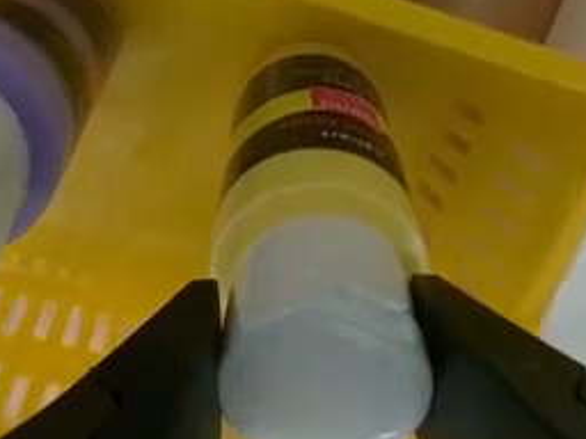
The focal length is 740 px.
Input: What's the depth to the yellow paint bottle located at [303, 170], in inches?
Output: Roughly 4.3 inches
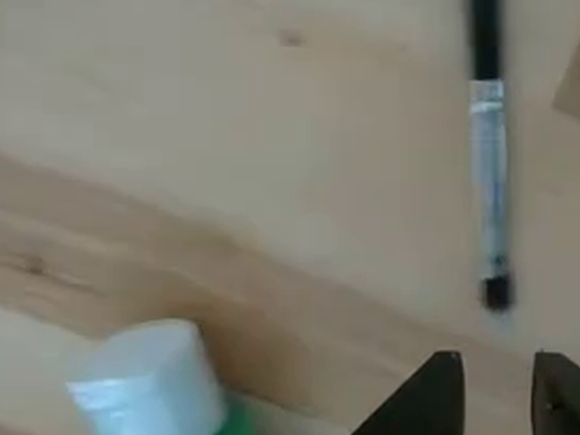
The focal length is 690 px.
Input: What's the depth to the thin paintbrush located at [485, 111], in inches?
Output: Roughly 5.2 inches
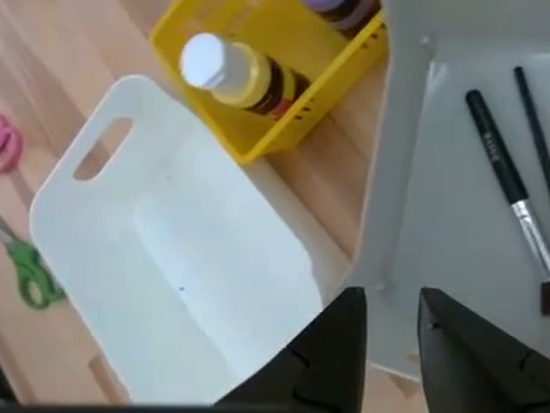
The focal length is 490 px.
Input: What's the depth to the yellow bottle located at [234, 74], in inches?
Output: Roughly 10.0 inches
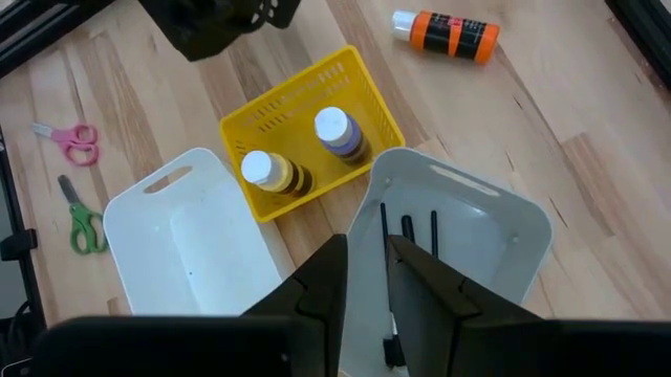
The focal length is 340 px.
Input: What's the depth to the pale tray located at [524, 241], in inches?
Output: Roughly 10.9 inches
